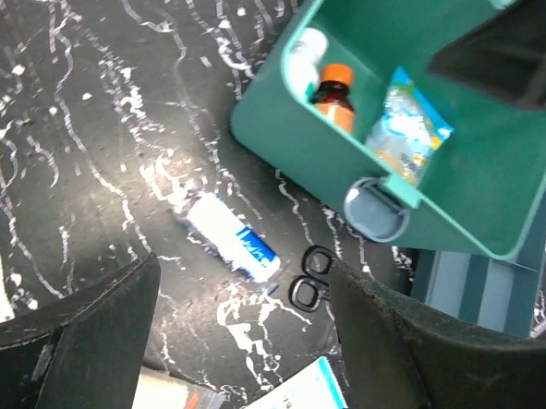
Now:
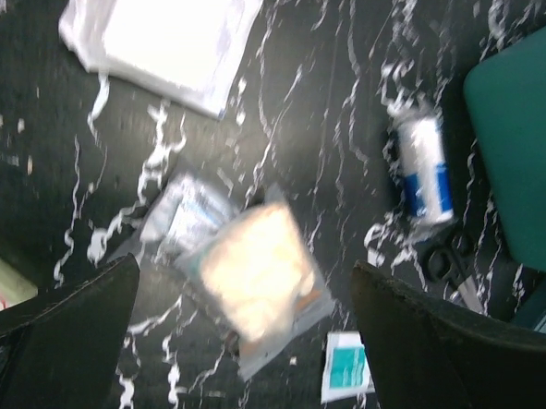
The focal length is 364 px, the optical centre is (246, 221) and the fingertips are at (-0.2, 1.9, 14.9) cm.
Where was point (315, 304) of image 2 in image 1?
[201, 406]
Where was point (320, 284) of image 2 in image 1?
[192, 390]
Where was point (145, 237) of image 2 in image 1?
out of view
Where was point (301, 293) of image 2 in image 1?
out of view
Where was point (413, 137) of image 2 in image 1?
[203, 216]
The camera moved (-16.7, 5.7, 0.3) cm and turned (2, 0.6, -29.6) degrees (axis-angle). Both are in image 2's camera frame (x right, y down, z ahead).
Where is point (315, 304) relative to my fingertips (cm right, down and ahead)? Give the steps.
Match in image 1: (201, 406)
Lens distortion: small
Corrected for the turn = (201, 406) rotated by (-2, -0.6, 29.6) degrees = (106, 374)
Disparity in x = 106 − 315 = -209 px
Pixels from centre = 106 − 246 = -140 px
Depth = (focal length × move right − pixels from centre × move ahead) / disparity = (364 × (-16.7) − (-140) × 0.3) / (-209) = (-6078.8 − (-42)) / (-209) = -6036.8 / (-209) = 28.9 cm
Right of the camera = (x − centre x) × depth / focal length = (315 − 246) × 28.9 / 364 = 5.5 cm
Down from the camera = (y − centre y) × depth / focal length = (304 − 221) × 28.9 / 364 = 6.6 cm
Offset = (right, down, depth) − fingertips = (5.5, 6.6, 28.9) − (-0.2, 1.9, 14.9) = (5.7, 4.7, 14.0) cm
Between the fingers? no
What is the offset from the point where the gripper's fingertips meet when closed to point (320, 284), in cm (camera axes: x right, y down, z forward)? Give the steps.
Match in image 1: (192, 390)
Lens distortion: small
Corrected for the turn = (192, 390) rotated by (-2, -0.6, 29.6) degrees = (106, 355)
Disparity in x = 106 − 320 = -214 px
Pixels from centre = 106 − 246 = -140 px
Depth = (focal length × move right − pixels from centre × move ahead) / disparity = (364 × (-16.7) − (-140) × 0.3) / (-214) = (-6078.8 − (-42)) / (-214) = -6036.8 / (-214) = 28.2 cm
Right of the camera = (x − centre x) × depth / focal length = (320 − 246) × 28.2 / 364 = 5.7 cm
Down from the camera = (y − centre y) × depth / focal length = (284 − 221) × 28.2 / 364 = 4.9 cm
Offset = (right, down, depth) − fingertips = (5.7, 4.9, 28.2) − (-0.2, 1.9, 14.9) = (5.9, 3.0, 13.3) cm
Between the fingers? no
